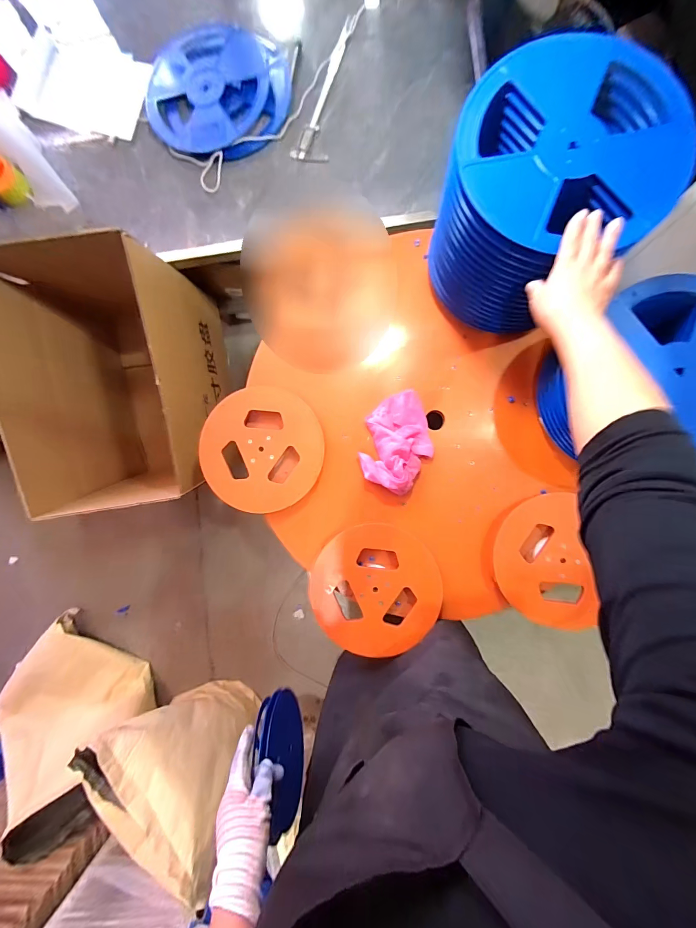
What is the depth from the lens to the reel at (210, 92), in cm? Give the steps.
Edges: (146, 93), (292, 92)
Actual size parallel to the image plane ≈ 35.6 cm
Size in the image = sqrt((292 - 146)^2 + (93 - 92)^2) = 146 px
Focal length ≈ 350 px
Distance = focal length * actual size / size in the image = 350 * 35.6 / 146 = 85.3 cm
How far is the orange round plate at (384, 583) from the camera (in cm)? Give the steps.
Edges: (308, 593), (443, 593)
Actual size parallel to the image plane ≈ 28.5 cm
Size in the image = 443 - 308 = 135 px
Distance = focal length * actual size / size in the image = 350 * 28.5 / 135 = 73.9 cm
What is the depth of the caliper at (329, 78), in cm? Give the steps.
Edges: (365, 8), (303, 162)
Actual size parallel to the image plane ≈ 40.4 cm
Size in the image = sqrt((365 - 303)^2 + (162 - 8)^2) = 166 px
Distance = focal length * actual size / size in the image = 350 * 40.4 / 166 = 85.2 cm
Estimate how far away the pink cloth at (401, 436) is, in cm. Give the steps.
Edges: (400, 391), (400, 496)
Actual size parallel to the image plane ≈ 22.7 cm
Size in the image = 496 - 391 = 105 px
Distance = focal length * actual size / size in the image = 350 * 22.7 / 105 = 75.7 cm
